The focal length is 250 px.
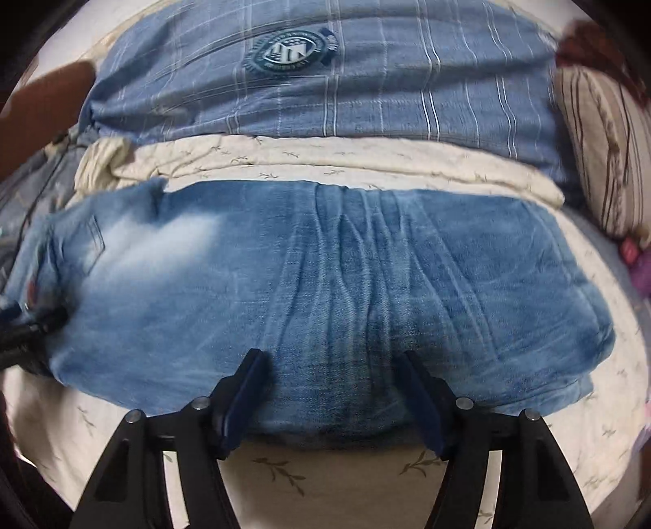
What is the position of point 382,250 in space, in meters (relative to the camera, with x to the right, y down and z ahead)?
(0.031, -0.022, 0.145)

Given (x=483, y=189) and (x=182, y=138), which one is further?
(x=182, y=138)

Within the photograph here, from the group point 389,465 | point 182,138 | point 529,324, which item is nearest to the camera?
point 389,465

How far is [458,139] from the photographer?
299 mm

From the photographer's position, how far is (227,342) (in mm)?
121

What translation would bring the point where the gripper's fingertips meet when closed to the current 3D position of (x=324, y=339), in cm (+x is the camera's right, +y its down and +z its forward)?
(-0.4, -1.1, -1.2)

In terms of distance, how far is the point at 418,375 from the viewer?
8.7 cm

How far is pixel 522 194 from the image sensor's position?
9.03 inches

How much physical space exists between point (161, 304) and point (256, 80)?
14.58 inches

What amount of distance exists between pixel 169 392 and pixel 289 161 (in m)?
0.274

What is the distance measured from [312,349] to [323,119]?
351 mm

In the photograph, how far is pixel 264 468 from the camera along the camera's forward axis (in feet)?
0.295

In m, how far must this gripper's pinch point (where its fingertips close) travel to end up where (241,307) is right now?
0.056

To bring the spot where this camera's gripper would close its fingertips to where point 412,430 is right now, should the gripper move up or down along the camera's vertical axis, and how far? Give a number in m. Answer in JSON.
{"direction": "down", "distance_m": 0.029}

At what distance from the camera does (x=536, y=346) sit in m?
0.107

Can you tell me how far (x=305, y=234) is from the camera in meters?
0.151

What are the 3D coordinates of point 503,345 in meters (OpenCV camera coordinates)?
(0.097, 0.033, 0.113)

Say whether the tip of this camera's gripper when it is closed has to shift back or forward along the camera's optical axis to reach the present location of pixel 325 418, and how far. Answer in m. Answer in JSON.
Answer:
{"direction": "back", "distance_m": 0.032}

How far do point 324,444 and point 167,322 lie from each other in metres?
0.115

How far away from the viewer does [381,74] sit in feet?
0.892

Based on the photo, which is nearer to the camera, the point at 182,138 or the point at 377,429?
the point at 377,429

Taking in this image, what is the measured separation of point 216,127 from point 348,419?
0.447m

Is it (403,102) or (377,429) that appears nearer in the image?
(377,429)

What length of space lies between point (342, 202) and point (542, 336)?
0.525 ft

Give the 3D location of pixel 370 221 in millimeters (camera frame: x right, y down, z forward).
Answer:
(26, -42, 156)

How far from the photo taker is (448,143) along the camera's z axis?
1.006 feet

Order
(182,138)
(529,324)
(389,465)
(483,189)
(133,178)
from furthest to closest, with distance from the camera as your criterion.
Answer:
(182,138), (133,178), (483,189), (529,324), (389,465)
